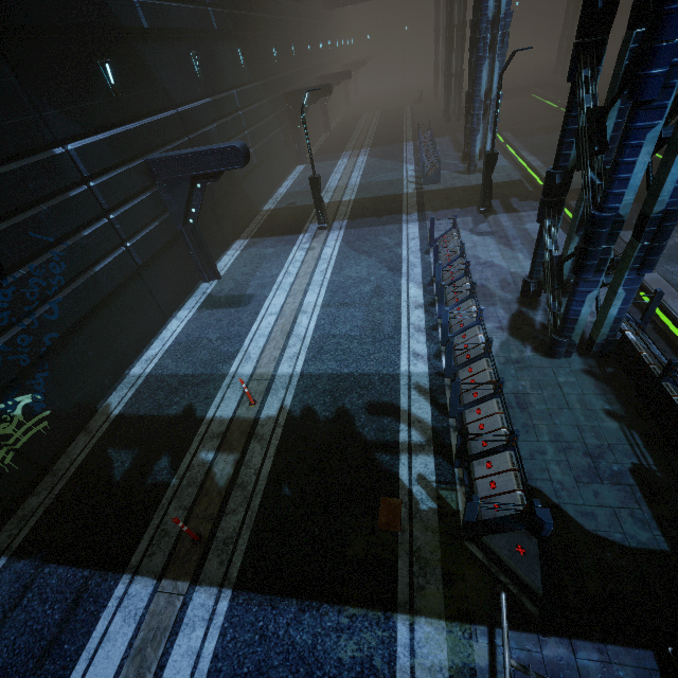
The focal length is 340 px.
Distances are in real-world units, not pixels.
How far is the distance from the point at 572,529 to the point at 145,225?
14.1m

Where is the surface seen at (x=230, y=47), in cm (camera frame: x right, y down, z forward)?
(-577, -1550, 1800)

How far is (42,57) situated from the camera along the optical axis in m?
8.69

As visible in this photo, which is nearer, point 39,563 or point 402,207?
point 39,563

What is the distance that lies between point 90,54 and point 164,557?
13661mm

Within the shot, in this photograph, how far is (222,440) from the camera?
830 cm

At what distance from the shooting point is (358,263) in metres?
13.8

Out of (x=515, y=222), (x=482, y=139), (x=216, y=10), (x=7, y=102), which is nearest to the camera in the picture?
(x=7, y=102)

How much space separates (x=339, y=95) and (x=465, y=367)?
51.6m

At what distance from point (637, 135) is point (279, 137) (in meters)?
23.4

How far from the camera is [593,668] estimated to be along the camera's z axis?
4492mm

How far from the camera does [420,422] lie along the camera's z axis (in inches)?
305

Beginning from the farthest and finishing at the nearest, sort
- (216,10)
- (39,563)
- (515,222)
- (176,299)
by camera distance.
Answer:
(216,10) > (515,222) > (176,299) > (39,563)

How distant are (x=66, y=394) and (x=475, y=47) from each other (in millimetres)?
23756

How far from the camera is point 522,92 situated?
129 ft

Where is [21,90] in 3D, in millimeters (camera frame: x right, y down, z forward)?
(-7670, -6006, 8195)

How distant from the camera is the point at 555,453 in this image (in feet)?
22.0

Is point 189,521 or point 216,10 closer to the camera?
point 189,521

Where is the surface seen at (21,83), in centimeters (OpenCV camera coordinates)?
(-770, -621, 823)

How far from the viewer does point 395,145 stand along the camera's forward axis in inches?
1086

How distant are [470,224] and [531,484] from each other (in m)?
11.7

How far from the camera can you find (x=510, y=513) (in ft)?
18.0

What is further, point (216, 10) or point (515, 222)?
point (216, 10)
